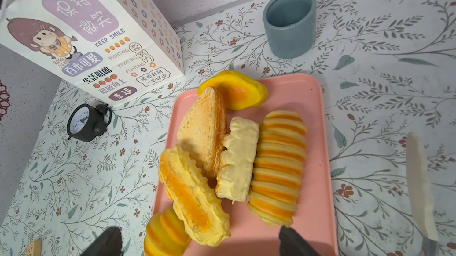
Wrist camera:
What is the lateral distance, with direction, from the gripper tips to the white-bladed knife? A rough figure will do.
right 8 inches
At what distance from the camera does the white-bladed knife appear? A rough figure will do.
7 inches
By how much, and which way, is the smooth pink tray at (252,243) off to the side of the gripper? A rough figure will do.
right 3 inches
How far is the white-bladed knife displaced vertically from the end effector's aim, in the end effector frame? A rough figure will do.
down 4 inches
Quick check: fingertips to the smooth pink tray, along the approach axis, how far? A rough figure will do.
5 inches
